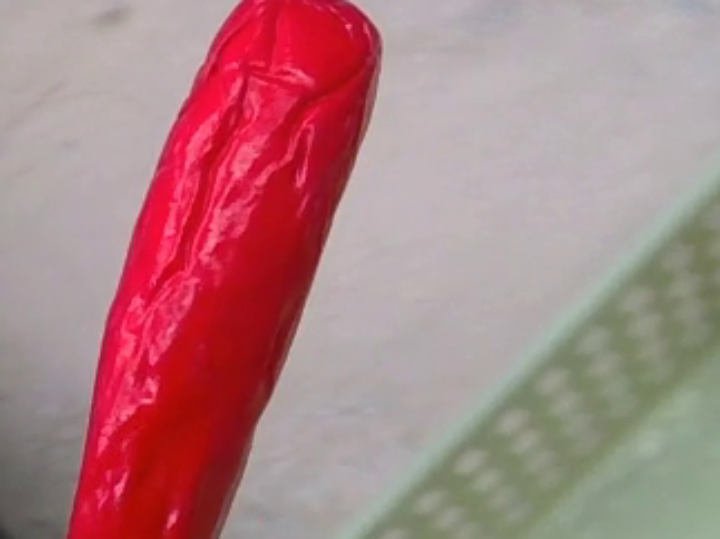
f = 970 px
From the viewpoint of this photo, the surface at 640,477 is 31.3 cm away.
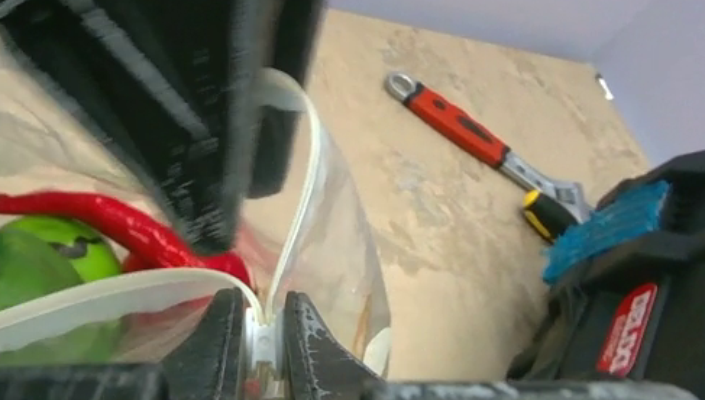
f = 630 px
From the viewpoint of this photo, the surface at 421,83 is 61.7 cm away.
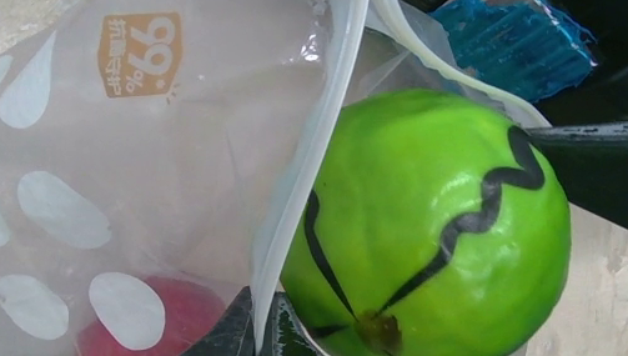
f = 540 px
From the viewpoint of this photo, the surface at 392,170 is 12.3 cm away.
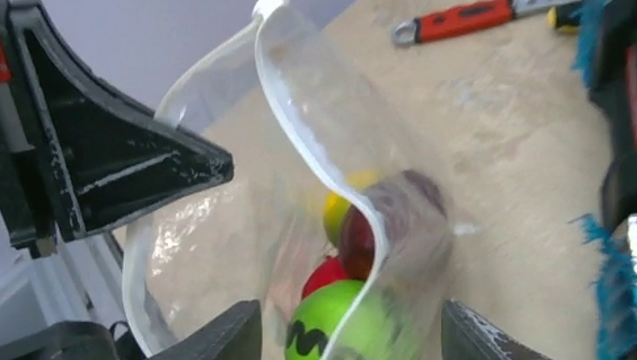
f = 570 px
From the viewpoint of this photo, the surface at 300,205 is 37.9 cm away.
